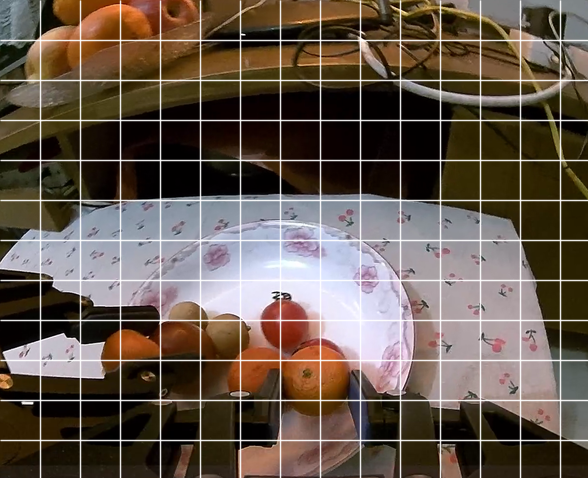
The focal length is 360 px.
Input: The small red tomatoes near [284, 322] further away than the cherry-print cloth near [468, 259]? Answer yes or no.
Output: No
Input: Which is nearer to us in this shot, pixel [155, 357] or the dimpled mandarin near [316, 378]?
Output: dimpled mandarin near [316, 378]
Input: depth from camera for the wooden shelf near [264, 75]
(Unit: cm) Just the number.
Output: 26
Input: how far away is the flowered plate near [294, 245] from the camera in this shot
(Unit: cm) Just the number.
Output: 25
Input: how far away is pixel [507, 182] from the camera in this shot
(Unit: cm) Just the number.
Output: 26
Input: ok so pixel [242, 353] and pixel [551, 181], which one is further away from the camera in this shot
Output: pixel [551, 181]
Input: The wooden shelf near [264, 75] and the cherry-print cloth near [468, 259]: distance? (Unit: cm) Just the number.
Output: 21
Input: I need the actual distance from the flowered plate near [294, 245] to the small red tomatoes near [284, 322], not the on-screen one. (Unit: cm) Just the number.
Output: 7
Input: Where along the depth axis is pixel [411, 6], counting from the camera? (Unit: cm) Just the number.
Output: 35
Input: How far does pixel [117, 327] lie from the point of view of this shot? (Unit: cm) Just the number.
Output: 16
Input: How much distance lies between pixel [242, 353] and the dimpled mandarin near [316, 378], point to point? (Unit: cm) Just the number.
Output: 7
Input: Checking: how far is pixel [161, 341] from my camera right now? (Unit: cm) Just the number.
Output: 17
